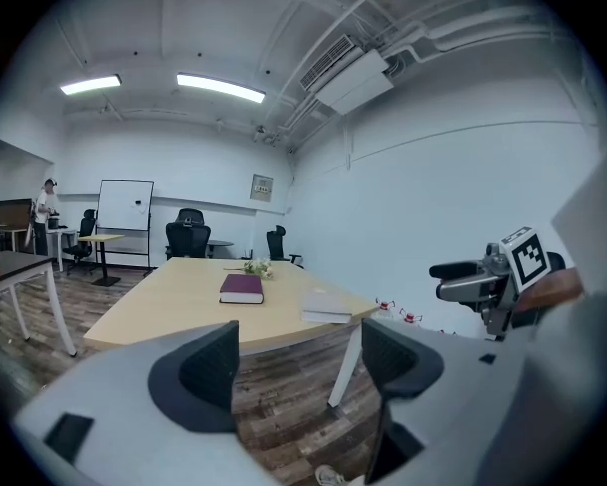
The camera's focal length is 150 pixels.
Please report the distance between the lens and the point at (x=348, y=175).
about 6 feet
Is the separation between the pale grey book at pixel (x=325, y=308) and the camera under 2.1 feet? (yes/no)
yes
i need the depth for the point at (x=391, y=270)
about 4 feet
Tell me how far into the scene the point at (x=386, y=200) sits, measured from the camera.
about 5 feet
Is the maroon book at pixel (x=241, y=289) nearer to the point the photo was taken from than the point at (x=290, y=170)? (yes/no)
yes
Report the depth value at the point at (x=242, y=143).
about 9 feet
Say the depth of the point at (x=325, y=118).
about 7 feet
